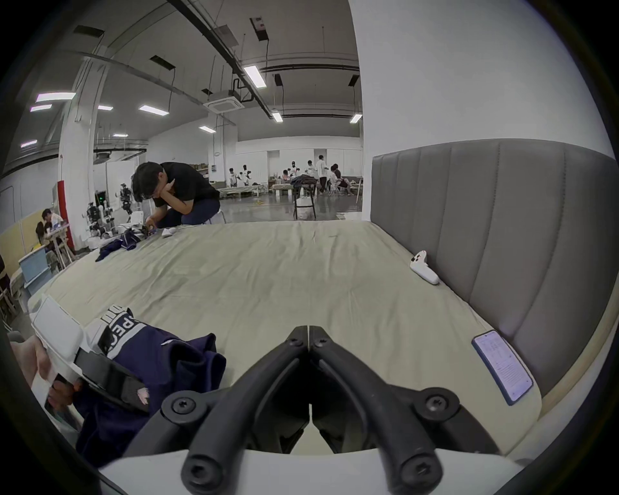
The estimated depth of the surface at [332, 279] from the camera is 46.2 centimeters.
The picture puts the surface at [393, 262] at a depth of 54.1 centimeters.
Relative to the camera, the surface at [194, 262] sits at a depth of 54.8 centimeters.
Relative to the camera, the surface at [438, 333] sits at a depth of 26.8 centimeters.
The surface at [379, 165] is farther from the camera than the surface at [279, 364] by 63.4 centimeters.
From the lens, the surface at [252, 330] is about 30.4 centimeters away.
